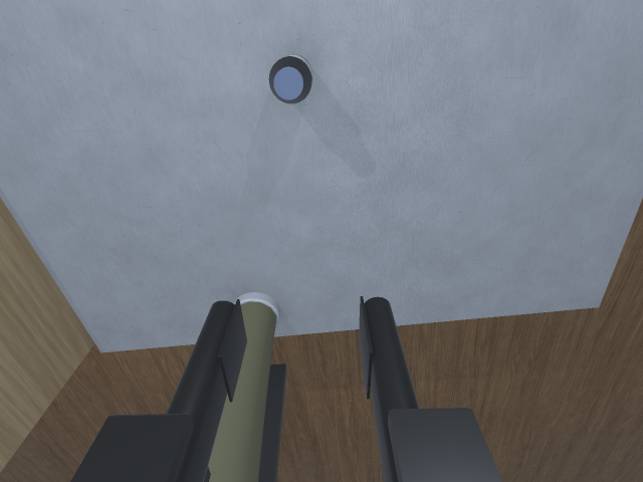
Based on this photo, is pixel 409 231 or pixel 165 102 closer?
pixel 165 102

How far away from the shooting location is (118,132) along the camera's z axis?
0.466m

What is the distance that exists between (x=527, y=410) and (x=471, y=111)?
2.119 m

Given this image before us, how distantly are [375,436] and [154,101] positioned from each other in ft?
7.186

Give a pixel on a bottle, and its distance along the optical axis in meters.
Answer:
(290,78), 0.342 meters

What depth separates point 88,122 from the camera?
0.459m

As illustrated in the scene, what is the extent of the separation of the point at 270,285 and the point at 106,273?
0.928 ft

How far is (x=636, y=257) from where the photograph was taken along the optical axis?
141.1 centimetres

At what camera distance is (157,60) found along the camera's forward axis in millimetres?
423

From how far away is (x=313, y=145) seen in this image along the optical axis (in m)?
0.478

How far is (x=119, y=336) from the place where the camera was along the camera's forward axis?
665 mm

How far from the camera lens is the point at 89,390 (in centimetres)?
180.8

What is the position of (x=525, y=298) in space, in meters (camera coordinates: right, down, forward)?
(0.379, 0.107, 0.627)

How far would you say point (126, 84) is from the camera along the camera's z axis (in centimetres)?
43.6

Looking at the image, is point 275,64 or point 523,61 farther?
point 523,61

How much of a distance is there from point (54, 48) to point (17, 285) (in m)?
0.394

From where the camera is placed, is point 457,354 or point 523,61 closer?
point 523,61

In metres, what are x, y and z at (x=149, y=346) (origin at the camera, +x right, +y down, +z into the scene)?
(-0.346, 0.213, 0.680)
